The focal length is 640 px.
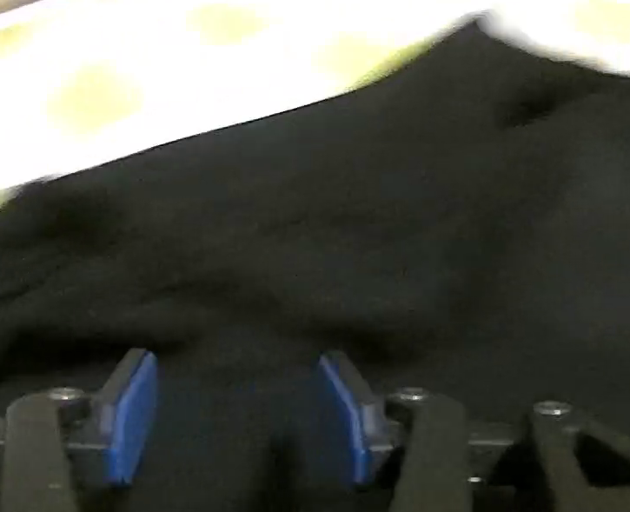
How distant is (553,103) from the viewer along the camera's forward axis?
11.31 inches

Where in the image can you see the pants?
(503,237)

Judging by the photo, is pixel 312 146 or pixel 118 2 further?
pixel 118 2

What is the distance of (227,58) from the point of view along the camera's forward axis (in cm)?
37.0

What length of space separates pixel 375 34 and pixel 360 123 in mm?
139

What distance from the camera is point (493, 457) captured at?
0.295 feet

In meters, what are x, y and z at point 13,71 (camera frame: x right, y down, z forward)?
(-0.183, -0.112, 0.354)

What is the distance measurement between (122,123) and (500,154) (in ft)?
0.642

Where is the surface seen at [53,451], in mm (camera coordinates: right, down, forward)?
(-33, 26, 75)

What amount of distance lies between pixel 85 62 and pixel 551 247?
281 mm

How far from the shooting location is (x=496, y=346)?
0.196 metres

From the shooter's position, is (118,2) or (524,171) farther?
(118,2)

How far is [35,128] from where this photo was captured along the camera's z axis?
32.7 cm

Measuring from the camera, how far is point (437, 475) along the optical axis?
75 millimetres

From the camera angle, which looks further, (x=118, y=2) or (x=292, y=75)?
(x=118, y=2)

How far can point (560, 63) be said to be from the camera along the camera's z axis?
302mm

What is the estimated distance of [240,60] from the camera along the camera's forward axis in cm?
36.7

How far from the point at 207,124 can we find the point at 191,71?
5.3cm
